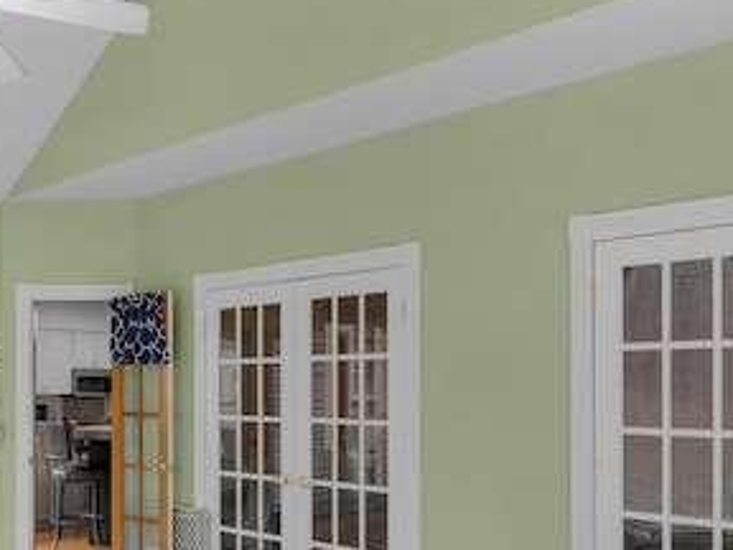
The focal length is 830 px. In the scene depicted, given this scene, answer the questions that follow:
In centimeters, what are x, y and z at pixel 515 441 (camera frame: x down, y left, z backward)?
(77, -67, -379)

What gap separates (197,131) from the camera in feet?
14.6

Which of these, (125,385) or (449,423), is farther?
(125,385)

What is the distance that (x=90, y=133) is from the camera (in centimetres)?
509

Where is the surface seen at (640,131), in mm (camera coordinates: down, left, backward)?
(-563, -1102, -3604)

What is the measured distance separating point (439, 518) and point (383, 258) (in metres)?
1.36

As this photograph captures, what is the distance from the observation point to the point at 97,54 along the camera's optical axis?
5.02 m

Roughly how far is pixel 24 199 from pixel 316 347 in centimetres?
255

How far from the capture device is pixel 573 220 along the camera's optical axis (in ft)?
12.2

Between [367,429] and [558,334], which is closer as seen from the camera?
[558,334]

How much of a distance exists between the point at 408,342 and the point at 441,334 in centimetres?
21

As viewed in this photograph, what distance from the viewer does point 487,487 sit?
152 inches

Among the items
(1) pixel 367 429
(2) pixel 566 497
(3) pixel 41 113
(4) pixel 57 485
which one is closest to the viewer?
(2) pixel 566 497

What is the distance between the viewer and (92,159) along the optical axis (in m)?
5.05

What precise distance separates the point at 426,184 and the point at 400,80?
27.0 inches

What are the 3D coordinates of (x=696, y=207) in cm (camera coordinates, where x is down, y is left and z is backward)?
(-24, -127, -342)

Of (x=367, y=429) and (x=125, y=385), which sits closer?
(x=367, y=429)

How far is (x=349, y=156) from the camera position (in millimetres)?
4623

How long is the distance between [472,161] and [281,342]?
1.52 m

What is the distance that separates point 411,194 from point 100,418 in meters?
5.31

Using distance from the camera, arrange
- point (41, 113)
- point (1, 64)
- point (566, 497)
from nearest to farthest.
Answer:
point (1, 64)
point (566, 497)
point (41, 113)

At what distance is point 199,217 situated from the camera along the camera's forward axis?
5.38 meters

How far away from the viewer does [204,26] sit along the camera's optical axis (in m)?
4.43
